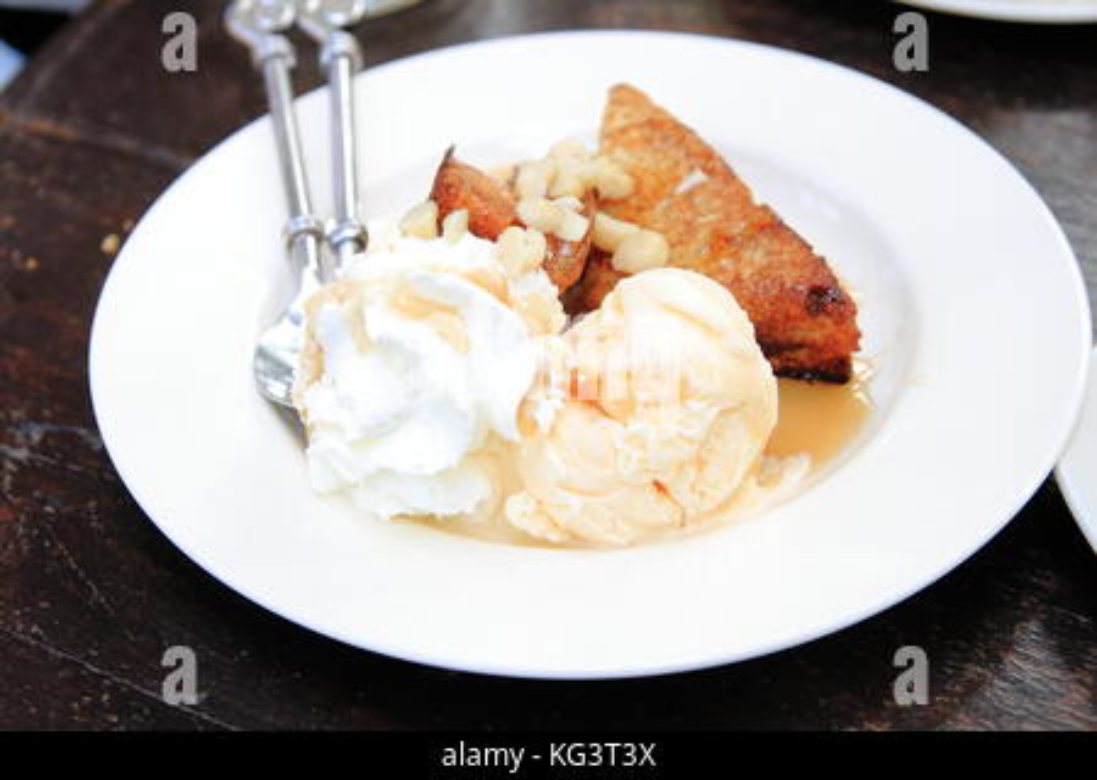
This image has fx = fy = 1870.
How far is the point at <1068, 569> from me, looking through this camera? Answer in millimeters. 444mm
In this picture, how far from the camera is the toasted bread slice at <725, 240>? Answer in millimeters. 519mm
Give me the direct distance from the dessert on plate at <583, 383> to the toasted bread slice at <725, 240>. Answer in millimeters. 92mm
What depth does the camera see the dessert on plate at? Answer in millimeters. 447mm
